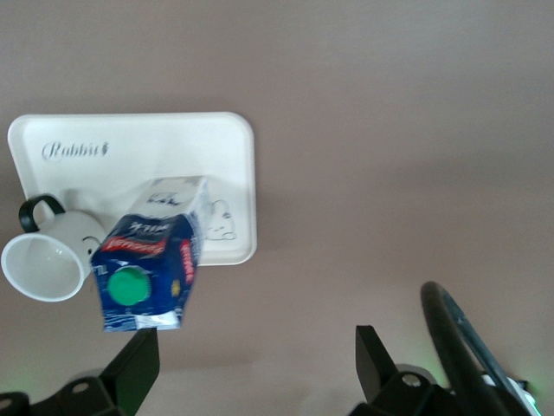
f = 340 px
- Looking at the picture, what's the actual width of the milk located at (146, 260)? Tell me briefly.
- Around 0.097m across.
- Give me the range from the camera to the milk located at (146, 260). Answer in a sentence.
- That's 0.278m.
